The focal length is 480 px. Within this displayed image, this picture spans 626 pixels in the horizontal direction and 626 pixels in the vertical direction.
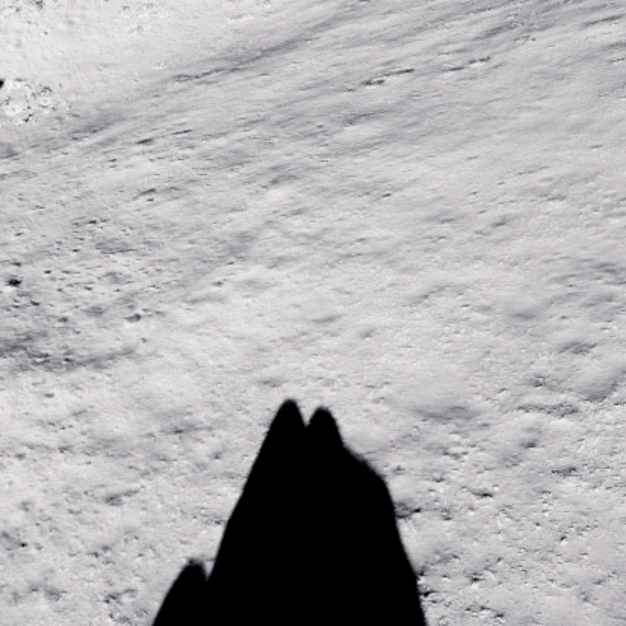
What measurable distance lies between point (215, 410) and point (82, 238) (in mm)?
11067

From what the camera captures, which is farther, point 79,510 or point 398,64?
point 398,64

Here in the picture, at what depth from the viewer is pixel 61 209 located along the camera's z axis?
20.4 m

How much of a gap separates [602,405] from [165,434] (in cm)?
843

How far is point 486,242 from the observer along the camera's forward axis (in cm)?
1165

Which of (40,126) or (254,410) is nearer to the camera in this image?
(254,410)

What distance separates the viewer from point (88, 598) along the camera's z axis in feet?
26.6

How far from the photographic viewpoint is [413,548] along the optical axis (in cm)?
721

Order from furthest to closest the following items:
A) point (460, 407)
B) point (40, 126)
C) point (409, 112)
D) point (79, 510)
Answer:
point (40, 126) → point (409, 112) → point (79, 510) → point (460, 407)

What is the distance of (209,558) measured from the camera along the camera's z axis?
8170 millimetres

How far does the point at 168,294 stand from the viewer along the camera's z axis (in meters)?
14.3

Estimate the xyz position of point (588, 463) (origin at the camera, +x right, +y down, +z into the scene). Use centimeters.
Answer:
(403, 224, 728)

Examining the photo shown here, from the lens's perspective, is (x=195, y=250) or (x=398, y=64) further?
(x=398, y=64)

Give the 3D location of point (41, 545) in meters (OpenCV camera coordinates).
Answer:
(-5.54, 4.74, 9.15)

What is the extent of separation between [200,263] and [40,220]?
10021 millimetres

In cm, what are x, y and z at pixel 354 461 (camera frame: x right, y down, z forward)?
(74, 274, 870)

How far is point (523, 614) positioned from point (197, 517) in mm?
5610

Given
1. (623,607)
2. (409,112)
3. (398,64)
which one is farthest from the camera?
(398,64)

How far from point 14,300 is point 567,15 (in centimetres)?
2184

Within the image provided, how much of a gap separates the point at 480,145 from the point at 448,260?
15.9 feet

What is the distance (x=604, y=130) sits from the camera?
42.4 ft

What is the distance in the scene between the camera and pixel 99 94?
3301 centimetres

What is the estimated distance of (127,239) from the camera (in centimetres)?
1712
